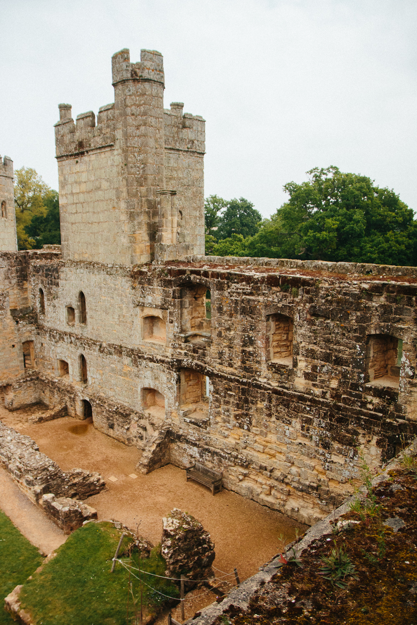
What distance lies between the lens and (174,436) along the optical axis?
12.7 metres

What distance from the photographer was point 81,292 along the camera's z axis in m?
15.9

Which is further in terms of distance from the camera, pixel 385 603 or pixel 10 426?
pixel 10 426

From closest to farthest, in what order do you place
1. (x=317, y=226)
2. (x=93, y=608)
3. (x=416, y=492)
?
(x=416, y=492), (x=93, y=608), (x=317, y=226)

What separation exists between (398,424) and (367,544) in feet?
14.2

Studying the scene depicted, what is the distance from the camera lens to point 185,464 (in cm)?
1250

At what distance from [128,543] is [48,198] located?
127 ft

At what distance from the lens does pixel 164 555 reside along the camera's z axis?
827cm

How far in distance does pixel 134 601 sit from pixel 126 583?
1.60 feet

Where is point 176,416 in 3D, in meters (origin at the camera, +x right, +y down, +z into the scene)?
(-0.89, 2.89, 12.82)

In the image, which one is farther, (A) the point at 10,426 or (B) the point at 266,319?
(A) the point at 10,426

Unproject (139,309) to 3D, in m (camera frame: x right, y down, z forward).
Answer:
(-2.03, -0.09, 13.52)

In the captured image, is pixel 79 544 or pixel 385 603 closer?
pixel 385 603

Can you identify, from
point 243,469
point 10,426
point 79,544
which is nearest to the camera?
point 79,544

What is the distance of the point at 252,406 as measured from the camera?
10773 mm

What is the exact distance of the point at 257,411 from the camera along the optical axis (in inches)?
421

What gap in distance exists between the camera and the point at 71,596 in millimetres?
7891

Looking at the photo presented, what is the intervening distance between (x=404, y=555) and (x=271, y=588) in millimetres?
1246

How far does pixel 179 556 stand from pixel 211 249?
101 feet

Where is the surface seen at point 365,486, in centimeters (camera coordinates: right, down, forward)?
(188, 208, 551)

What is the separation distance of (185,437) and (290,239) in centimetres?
2260

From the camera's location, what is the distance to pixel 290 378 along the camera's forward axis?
9.94 m

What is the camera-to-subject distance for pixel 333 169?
32.0 meters
